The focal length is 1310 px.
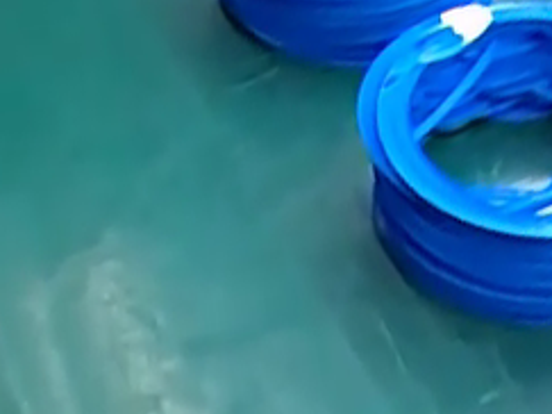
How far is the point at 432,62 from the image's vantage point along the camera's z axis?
0.402 m

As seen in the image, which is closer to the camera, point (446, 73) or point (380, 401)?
point (380, 401)

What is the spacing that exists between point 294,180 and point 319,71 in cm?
5.1

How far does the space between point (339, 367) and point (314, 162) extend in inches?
3.37

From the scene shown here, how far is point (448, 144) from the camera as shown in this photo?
0.430 m

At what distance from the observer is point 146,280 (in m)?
0.392

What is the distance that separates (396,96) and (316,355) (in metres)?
0.083

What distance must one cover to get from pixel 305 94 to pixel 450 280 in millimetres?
104

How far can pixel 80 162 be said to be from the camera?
1.446ft

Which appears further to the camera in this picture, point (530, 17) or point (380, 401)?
point (530, 17)

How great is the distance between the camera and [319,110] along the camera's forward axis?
44.2 centimetres

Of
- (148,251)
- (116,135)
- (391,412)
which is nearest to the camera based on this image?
(391,412)

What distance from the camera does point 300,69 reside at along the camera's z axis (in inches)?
17.85

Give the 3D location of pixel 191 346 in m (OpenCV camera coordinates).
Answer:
(-0.024, 0.040, 0.372)

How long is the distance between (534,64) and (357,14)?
0.063 m

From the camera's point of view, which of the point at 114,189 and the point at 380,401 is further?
the point at 114,189

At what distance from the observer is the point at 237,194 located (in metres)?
0.413

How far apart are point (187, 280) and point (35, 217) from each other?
66 mm

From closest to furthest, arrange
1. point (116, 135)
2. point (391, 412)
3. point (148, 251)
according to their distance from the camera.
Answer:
1. point (391, 412)
2. point (148, 251)
3. point (116, 135)

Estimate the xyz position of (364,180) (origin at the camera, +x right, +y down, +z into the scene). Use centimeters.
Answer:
(2.8, -0.8, 41.0)

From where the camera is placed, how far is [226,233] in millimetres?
402

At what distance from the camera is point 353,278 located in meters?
0.390

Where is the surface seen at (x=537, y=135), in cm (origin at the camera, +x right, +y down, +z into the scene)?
(8.6, -2.3, 42.6)
